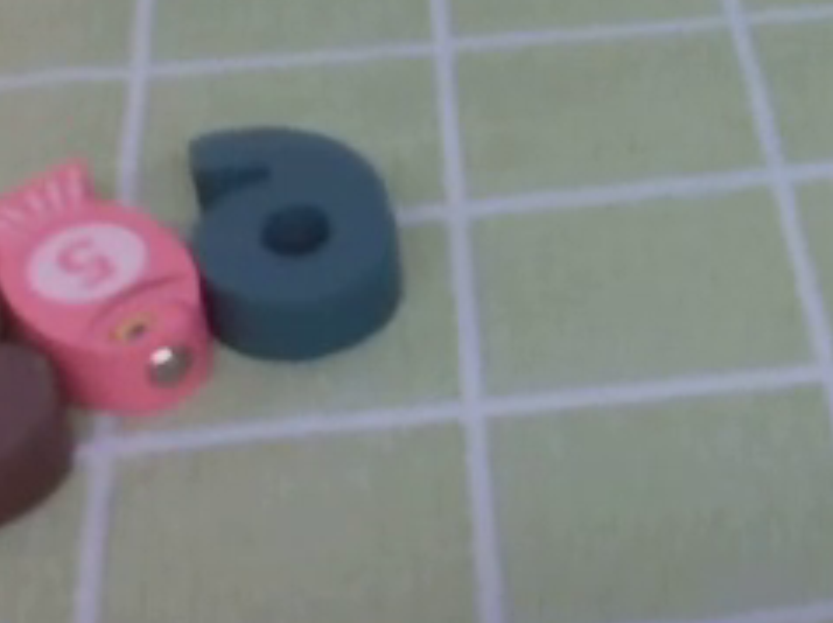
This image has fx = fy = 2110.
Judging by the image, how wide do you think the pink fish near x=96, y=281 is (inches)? 1.0in.
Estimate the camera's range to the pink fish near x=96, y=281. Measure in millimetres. 300mm.
